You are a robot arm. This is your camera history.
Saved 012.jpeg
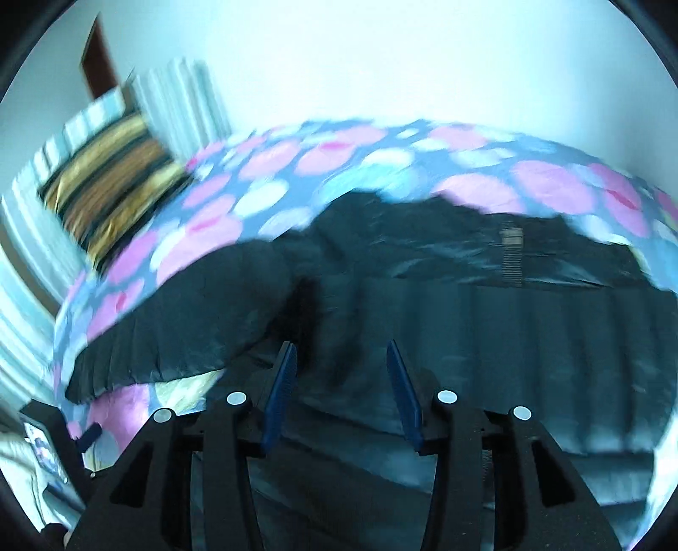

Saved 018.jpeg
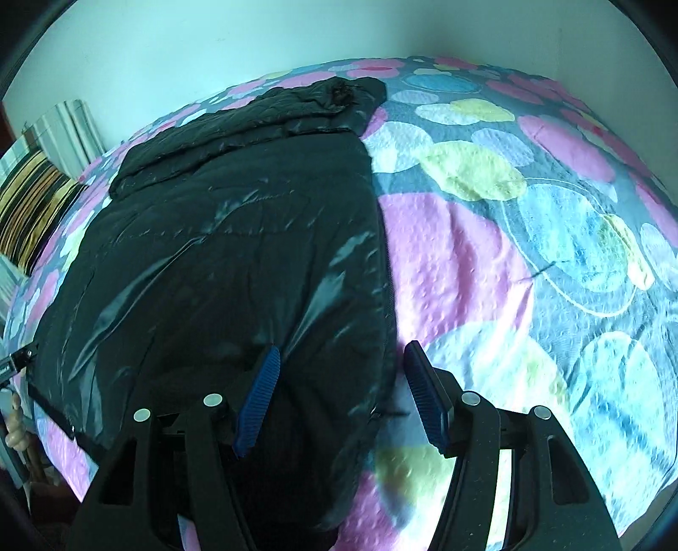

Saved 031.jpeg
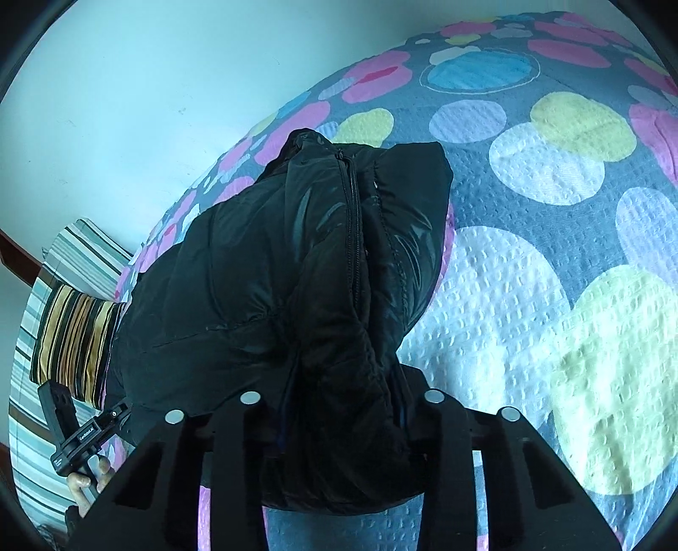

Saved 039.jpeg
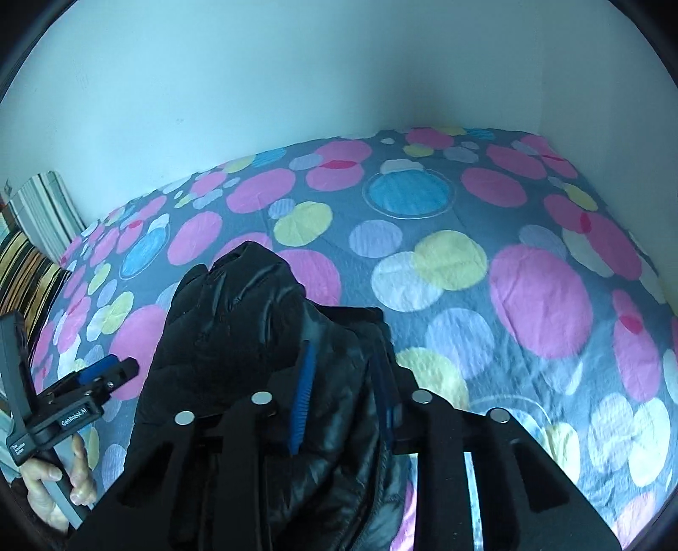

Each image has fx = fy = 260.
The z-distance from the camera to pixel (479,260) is 11.9 inches.
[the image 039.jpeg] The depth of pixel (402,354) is 9.8 inches.
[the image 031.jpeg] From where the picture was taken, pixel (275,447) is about 2.3 inches away.
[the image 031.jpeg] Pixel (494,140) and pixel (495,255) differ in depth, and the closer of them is pixel (495,255).
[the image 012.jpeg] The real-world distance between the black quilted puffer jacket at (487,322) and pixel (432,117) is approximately 22.5 inches.
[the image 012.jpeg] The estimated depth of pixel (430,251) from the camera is 10.1 inches.
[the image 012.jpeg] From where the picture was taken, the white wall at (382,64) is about 18.7 inches away.
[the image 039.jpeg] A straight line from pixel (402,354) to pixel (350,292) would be 3.9 inches long.
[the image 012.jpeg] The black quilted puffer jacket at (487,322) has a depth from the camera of 7.6 inches.
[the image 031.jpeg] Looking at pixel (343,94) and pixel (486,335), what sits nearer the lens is pixel (486,335).
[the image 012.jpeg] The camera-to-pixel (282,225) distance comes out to 14.6 inches.
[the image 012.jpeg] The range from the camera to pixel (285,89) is 25.5 inches.
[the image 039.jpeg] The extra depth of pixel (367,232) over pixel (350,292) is 2.5 inches.
